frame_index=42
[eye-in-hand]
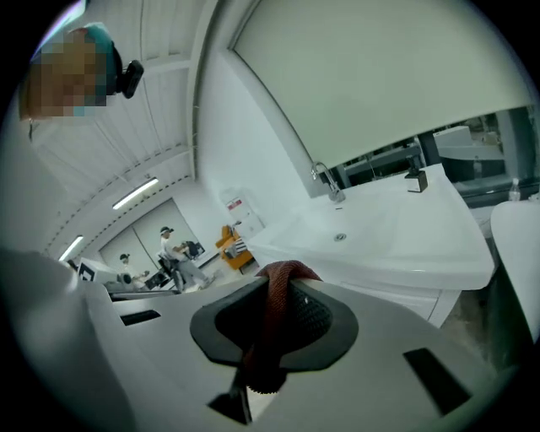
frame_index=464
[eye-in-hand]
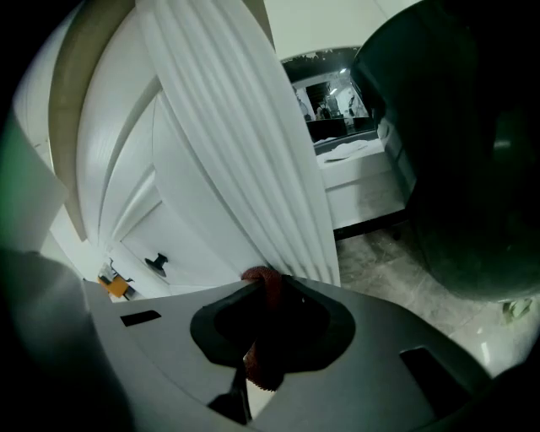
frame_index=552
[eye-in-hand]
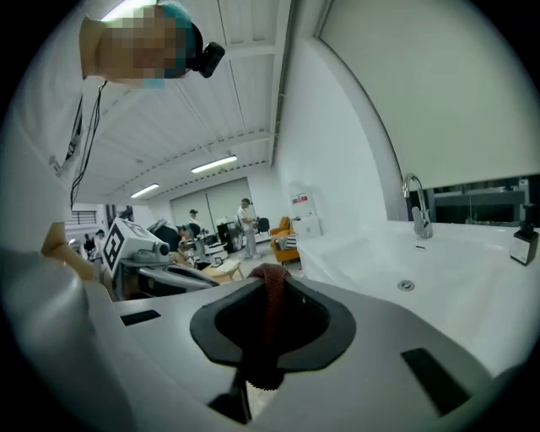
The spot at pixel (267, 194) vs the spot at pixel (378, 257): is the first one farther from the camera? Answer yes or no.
yes
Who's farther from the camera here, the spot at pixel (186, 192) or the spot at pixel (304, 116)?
the spot at pixel (186, 192)
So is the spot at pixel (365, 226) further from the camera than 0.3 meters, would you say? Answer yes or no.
yes
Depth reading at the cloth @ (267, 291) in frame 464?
0.10 meters
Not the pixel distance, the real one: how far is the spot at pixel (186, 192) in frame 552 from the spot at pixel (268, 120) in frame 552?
3.16 meters
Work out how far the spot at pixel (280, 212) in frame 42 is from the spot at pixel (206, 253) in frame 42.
3.67 meters
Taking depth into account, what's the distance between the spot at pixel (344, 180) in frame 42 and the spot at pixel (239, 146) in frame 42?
1.07 meters
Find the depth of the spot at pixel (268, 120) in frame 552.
2.27 meters
